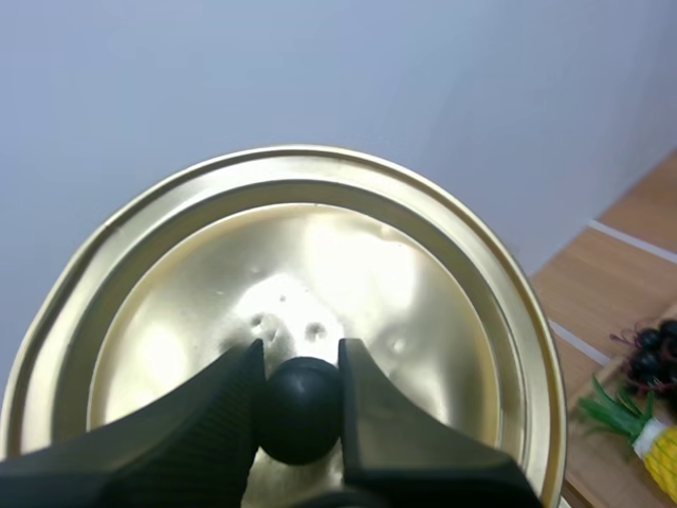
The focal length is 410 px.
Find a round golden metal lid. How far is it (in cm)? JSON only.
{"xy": [299, 248], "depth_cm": 15.4}
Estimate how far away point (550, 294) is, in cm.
54.5
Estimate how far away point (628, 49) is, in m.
0.441
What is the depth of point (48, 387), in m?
0.131
